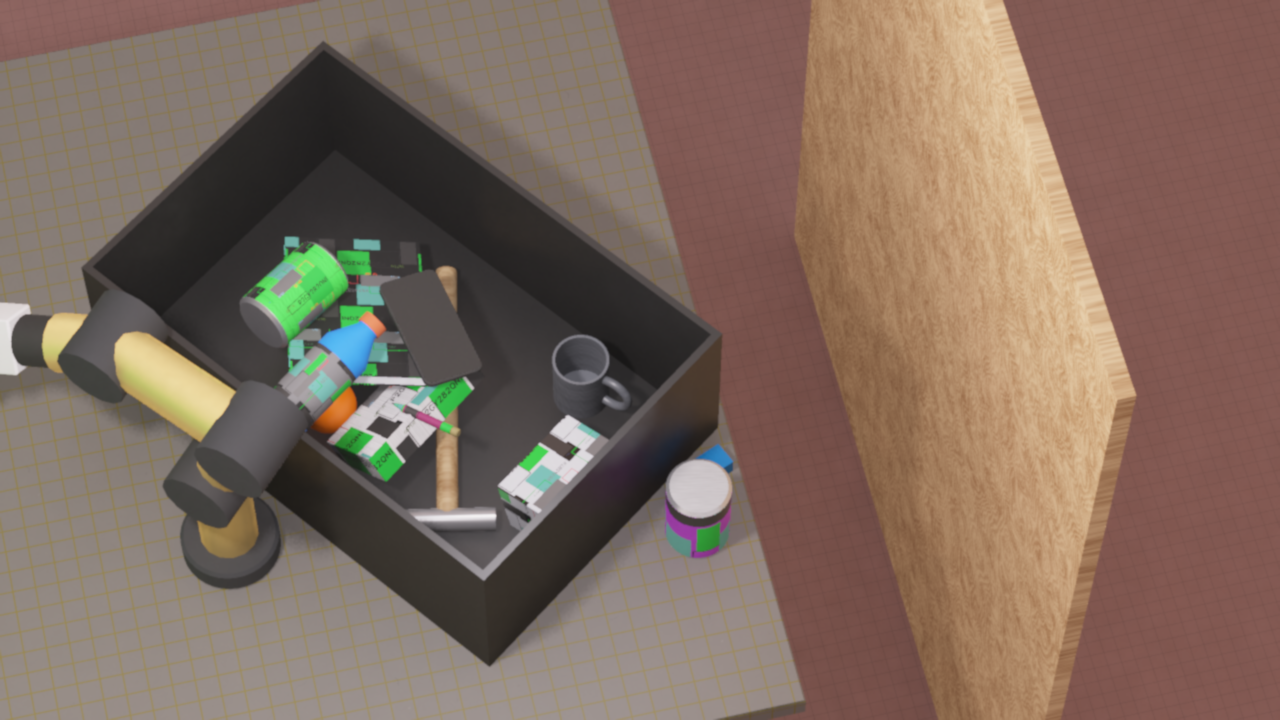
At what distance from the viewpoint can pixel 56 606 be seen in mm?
4547

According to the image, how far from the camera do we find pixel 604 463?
441.1 cm

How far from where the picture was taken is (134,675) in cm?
450.6

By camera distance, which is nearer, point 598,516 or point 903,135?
point 598,516

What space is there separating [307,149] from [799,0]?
135.5 centimetres

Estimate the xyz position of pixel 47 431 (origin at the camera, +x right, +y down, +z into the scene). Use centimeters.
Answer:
(-68.4, 8.3, 465.6)

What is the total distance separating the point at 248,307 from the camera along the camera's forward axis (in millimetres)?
4569

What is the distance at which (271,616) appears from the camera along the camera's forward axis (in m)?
4.542

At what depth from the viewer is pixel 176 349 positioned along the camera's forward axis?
4.481 meters

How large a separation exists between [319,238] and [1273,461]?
154.5 cm

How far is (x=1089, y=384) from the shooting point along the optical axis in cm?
410.7

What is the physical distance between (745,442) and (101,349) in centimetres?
141.5

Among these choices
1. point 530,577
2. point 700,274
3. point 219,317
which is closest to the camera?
point 530,577

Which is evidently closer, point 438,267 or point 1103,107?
point 438,267

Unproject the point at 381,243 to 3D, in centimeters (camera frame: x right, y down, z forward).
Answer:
(-30.3, -13.6, 472.1)

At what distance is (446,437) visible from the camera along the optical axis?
4.622 m

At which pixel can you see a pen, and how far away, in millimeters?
[428,419], 4544 millimeters

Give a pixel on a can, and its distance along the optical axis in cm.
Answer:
(698, 508), 448.8 cm

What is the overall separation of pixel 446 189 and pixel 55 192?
0.488 meters
